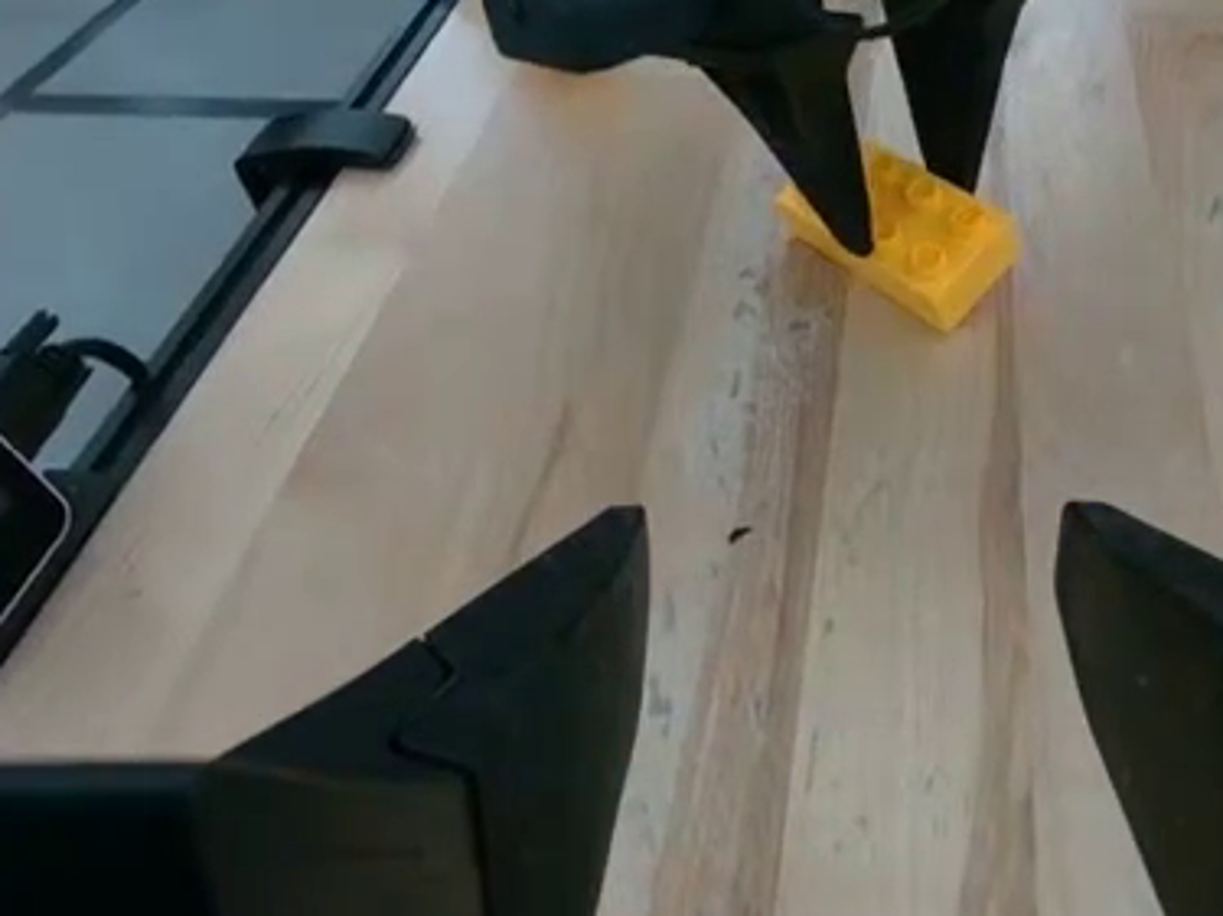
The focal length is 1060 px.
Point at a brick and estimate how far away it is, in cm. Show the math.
Position in the image: (914, 246)
Endpoints: (861, 283), (931, 173)
Size in pixels = √((931 − 861)² + (283 − 173)²) = 130 px
Actual size ≈ 3.7 cm
Distance from the camera = focal length × actual size / size in pixels = 1060 × 3.7 / 130 = 30.2 cm
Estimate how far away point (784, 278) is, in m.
0.32
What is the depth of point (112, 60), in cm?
203.1
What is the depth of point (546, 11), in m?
0.21
